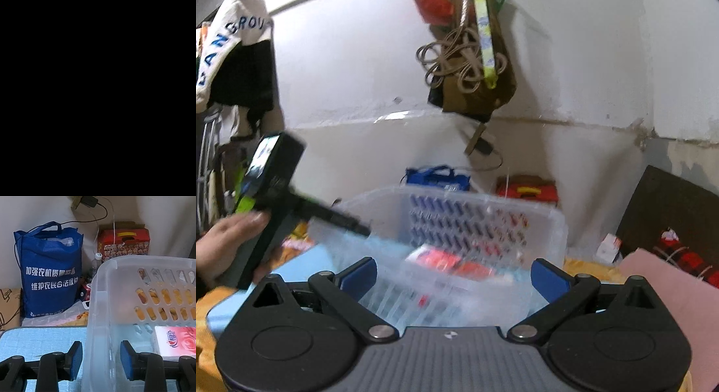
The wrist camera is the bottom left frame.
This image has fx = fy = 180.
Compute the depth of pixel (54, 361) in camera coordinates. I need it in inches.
From the lens, pixel (54, 361) is about 3 inches away.
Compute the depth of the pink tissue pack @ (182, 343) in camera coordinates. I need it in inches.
From the lens, the pink tissue pack @ (182, 343) is about 8 inches away.
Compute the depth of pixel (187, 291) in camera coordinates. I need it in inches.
From the lens, pixel (187, 291) is about 8 inches away.
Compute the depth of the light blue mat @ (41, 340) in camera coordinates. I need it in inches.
From the lens, the light blue mat @ (41, 340) is about 10 inches away.
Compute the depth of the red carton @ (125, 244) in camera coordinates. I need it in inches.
From the lens, the red carton @ (125, 244) is about 33 inches away.
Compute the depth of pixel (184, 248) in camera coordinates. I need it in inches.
From the lens, pixel (184, 248) is about 43 inches away.
